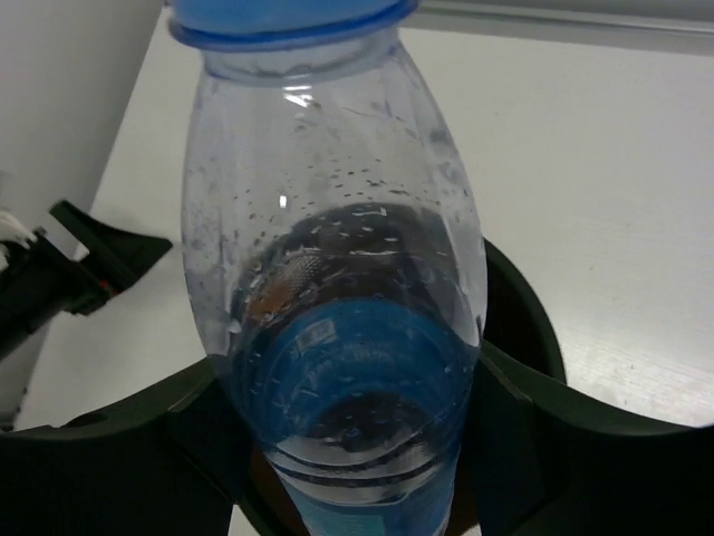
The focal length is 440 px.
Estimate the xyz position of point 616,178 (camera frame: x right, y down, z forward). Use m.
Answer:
(0.246, -0.093, 0.426)

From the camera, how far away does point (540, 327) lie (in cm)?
20.4

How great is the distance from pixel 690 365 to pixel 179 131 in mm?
663

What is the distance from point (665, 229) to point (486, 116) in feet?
0.687

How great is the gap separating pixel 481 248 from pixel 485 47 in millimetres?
375

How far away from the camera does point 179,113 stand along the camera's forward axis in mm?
624

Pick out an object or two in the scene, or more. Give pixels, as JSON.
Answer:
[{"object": "bottle", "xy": [335, 290]}]

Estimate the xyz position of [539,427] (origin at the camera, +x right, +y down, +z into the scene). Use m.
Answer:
(0.030, 0.027, 0.076)

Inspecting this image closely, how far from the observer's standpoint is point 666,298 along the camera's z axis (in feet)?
1.301

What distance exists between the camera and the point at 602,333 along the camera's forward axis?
41.0 cm

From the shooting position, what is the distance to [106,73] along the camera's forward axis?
72.4 cm

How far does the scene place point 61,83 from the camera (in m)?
0.668

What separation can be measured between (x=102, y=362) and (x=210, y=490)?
2.010 ft

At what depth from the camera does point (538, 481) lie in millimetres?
76

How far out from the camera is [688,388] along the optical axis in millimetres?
381

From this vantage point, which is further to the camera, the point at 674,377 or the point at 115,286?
the point at 115,286

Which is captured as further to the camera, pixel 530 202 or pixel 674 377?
pixel 530 202
